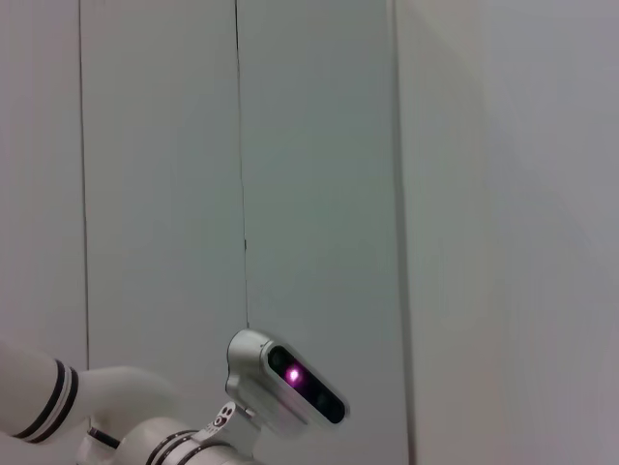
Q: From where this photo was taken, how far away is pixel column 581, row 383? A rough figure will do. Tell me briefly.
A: It's roughly 0.7 m from the lens.
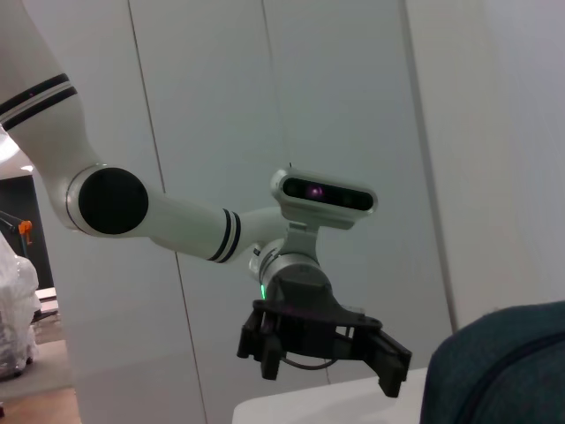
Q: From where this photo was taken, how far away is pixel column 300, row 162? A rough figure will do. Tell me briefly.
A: It's roughly 1.5 m from the lens.
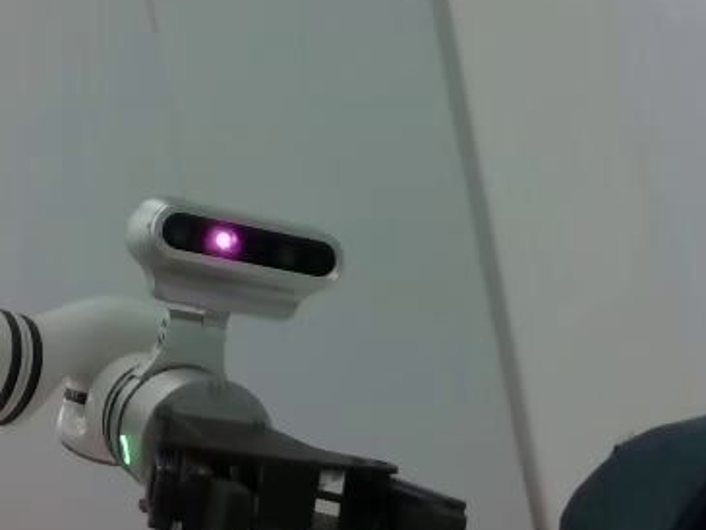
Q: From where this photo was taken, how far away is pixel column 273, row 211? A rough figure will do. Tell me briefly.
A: It's roughly 1.5 m from the lens.
